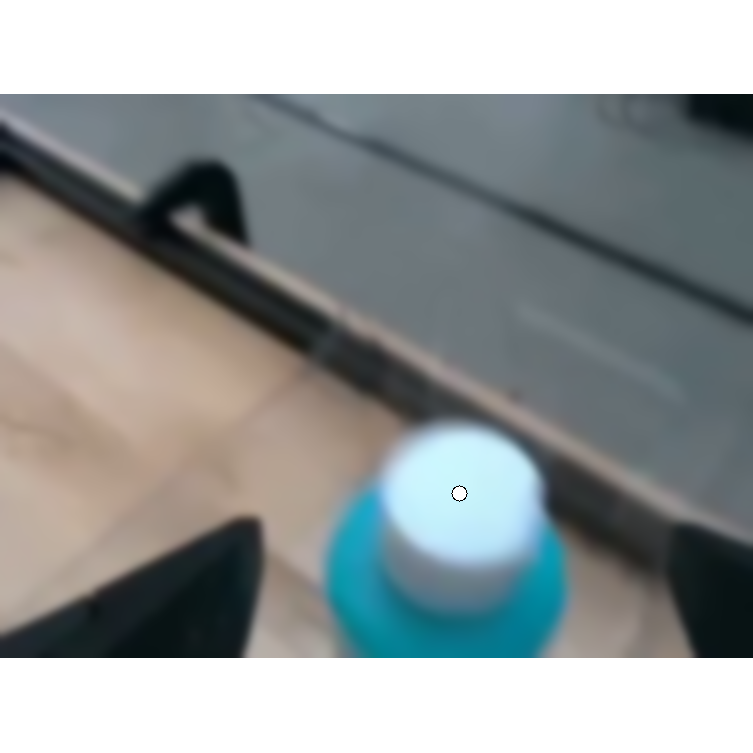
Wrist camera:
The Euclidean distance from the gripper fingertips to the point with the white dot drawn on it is 0.010 metres.
